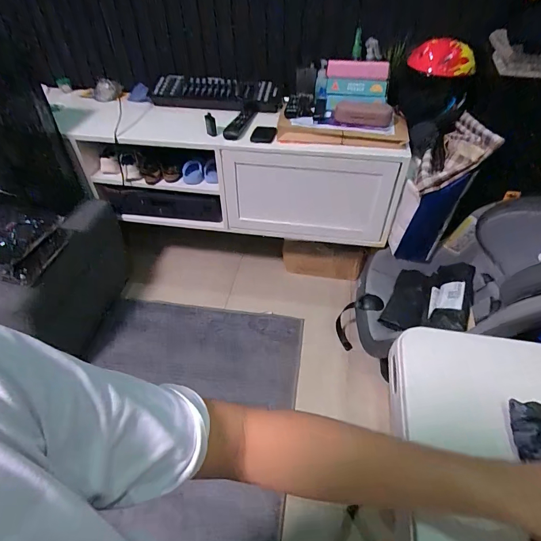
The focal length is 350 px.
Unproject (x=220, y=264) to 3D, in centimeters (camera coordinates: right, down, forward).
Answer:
(-22.8, -2.8, 162.1)

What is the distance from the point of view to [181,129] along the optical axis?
1.118 meters

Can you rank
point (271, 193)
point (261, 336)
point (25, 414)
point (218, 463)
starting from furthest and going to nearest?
1. point (261, 336)
2. point (271, 193)
3. point (218, 463)
4. point (25, 414)

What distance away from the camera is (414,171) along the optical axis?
1.067 meters

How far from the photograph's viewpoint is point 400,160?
3.364ft

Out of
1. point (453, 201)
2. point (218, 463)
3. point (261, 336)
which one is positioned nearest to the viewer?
point (218, 463)

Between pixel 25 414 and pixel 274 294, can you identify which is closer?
pixel 25 414

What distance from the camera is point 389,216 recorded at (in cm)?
115.0

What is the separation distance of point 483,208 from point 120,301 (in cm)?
134.4

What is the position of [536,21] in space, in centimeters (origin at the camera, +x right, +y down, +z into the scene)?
(71.6, -67.0, 95.3)

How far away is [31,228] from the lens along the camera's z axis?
3.184ft

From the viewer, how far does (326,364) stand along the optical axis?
1271 mm

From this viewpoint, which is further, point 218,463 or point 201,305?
point 201,305

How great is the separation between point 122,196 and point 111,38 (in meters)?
0.591

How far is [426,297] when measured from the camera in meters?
1.168

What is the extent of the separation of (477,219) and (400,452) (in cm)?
105.9

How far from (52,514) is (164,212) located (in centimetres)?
120.8

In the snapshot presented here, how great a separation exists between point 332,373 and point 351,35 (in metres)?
1.119

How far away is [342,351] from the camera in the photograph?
1.300 metres

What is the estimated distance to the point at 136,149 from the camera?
114.7cm

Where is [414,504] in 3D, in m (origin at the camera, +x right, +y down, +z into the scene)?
(0.124, 0.202, 0.305)

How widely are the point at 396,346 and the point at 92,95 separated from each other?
4.567 feet
